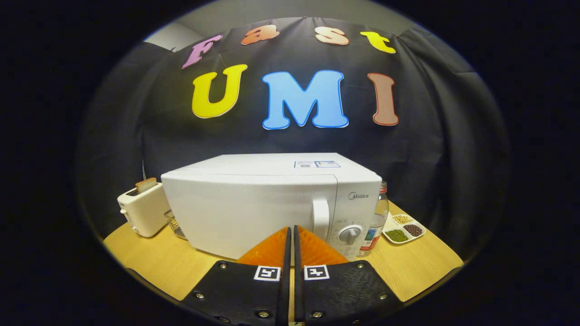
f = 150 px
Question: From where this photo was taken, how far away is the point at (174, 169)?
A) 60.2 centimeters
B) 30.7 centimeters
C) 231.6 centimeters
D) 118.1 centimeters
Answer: A

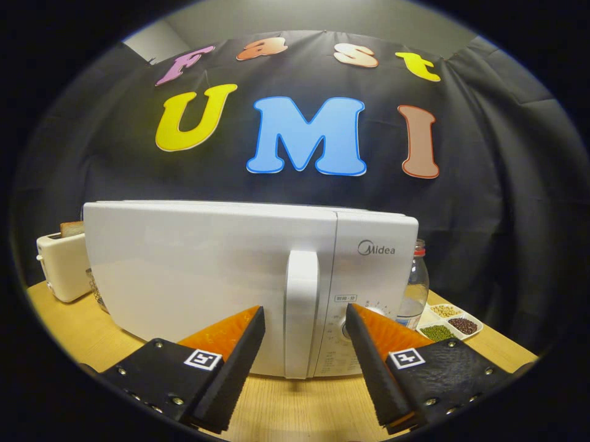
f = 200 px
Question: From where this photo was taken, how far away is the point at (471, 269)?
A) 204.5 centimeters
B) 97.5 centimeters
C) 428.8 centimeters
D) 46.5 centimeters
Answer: D

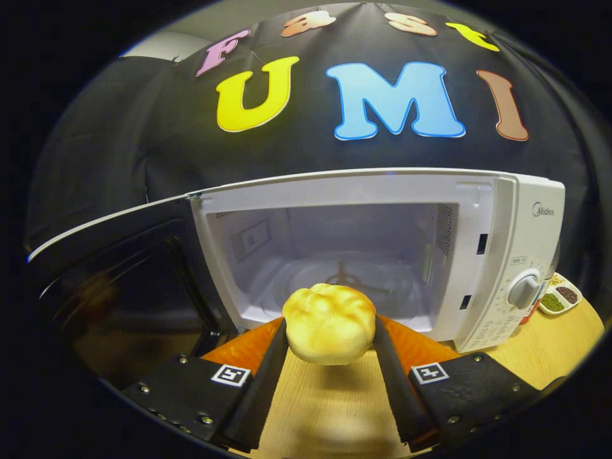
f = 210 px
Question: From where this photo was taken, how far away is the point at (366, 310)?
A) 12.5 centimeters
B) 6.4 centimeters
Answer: A

